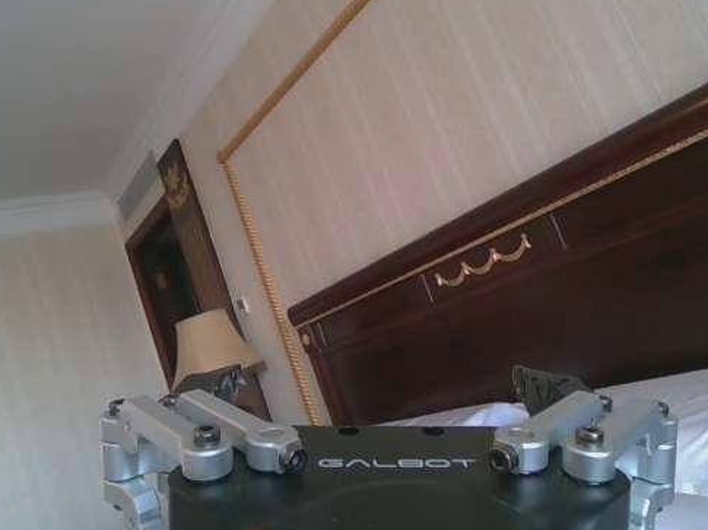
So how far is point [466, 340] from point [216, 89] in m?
Roughly 1.66 m in a straight line.
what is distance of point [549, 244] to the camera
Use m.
The camera is 1.43 m from point [549, 244].
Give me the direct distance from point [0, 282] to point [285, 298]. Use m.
They're about 1.99 m apart.
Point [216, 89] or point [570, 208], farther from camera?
I think point [216, 89].
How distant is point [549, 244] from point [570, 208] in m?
Straight line: 0.11 m.
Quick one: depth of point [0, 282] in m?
Roughly 3.34 m from the viewpoint.
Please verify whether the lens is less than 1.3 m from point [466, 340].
No.
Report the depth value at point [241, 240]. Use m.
2.66 m, roughly.
